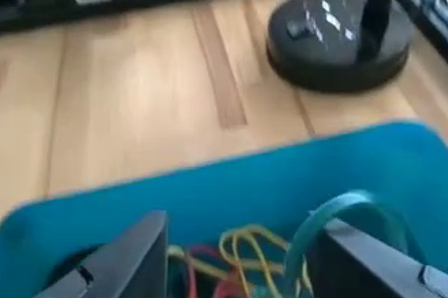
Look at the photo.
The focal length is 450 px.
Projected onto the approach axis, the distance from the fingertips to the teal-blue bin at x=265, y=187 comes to 0.154 meters.
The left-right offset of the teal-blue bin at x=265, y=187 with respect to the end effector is 0.027 meters right.
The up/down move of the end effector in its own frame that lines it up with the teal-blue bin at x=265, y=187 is 0.058 meters down.
